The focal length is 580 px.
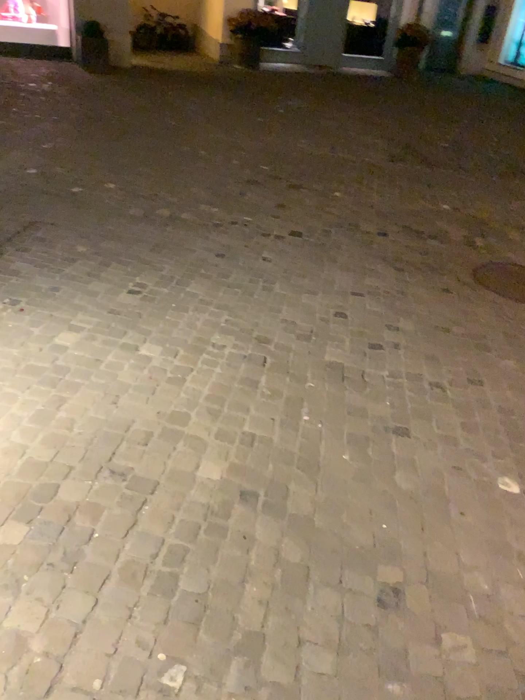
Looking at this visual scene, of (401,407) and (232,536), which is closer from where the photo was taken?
(232,536)

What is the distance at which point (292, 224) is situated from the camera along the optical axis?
15.1 ft

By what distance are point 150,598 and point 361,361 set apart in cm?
169

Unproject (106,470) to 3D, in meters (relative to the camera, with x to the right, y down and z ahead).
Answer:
(-0.56, 0.46, 2.09)

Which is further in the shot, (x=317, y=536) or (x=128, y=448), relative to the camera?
(x=128, y=448)

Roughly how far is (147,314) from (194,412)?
3.03 feet

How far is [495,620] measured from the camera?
175 centimetres

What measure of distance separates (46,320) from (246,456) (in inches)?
56.6

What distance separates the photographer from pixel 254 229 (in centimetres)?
445

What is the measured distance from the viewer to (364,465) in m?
2.30

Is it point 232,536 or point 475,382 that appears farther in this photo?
point 475,382

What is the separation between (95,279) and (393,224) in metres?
2.61

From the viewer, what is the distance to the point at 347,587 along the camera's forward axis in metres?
1.78

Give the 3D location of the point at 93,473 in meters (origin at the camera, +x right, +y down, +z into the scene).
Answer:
(-0.61, 0.47, 2.08)

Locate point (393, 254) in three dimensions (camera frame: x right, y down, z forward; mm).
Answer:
(1006, -670, 4391)

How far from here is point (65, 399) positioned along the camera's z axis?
2.44 metres

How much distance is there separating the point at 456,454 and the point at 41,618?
1.67 meters

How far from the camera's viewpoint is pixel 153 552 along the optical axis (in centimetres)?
180

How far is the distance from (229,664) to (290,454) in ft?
3.02

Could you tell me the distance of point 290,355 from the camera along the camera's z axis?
296cm

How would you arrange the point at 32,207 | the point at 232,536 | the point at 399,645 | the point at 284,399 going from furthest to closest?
the point at 32,207 → the point at 284,399 → the point at 232,536 → the point at 399,645

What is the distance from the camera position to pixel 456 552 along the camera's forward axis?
196cm

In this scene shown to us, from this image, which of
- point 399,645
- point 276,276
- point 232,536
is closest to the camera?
point 399,645
